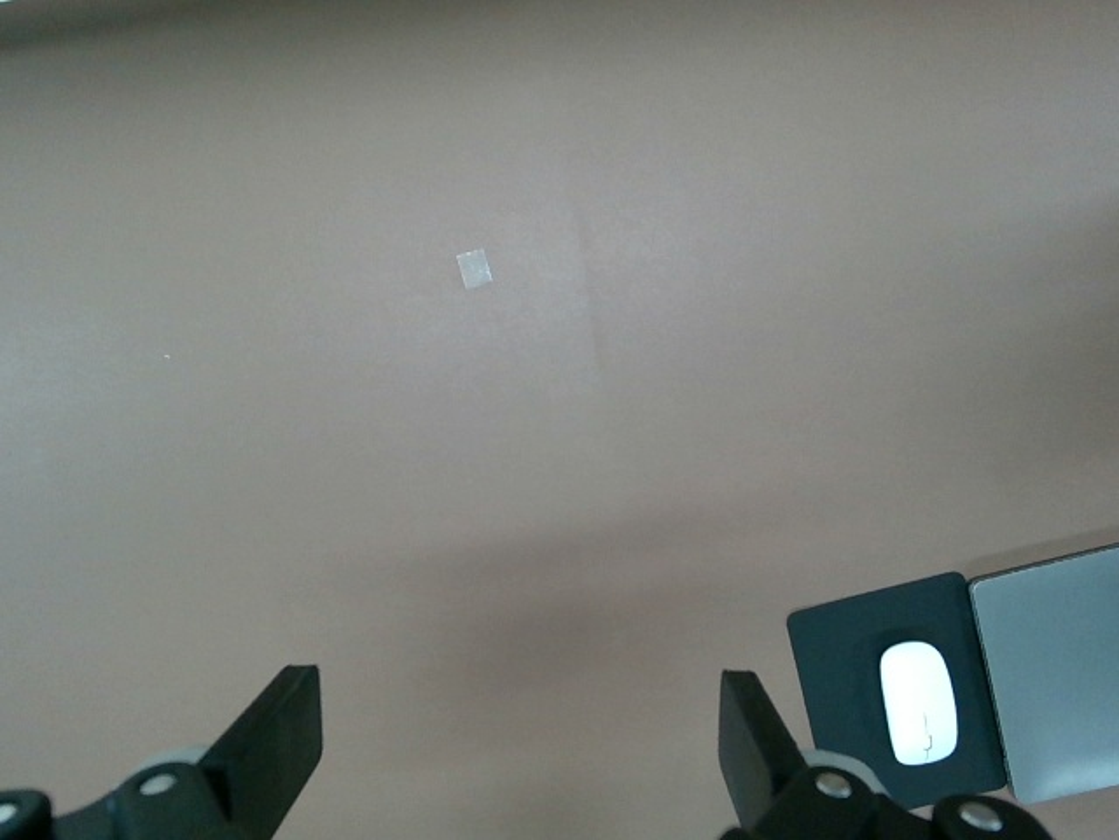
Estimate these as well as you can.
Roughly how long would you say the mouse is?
About 4.5 inches.

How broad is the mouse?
About 2.4 inches.

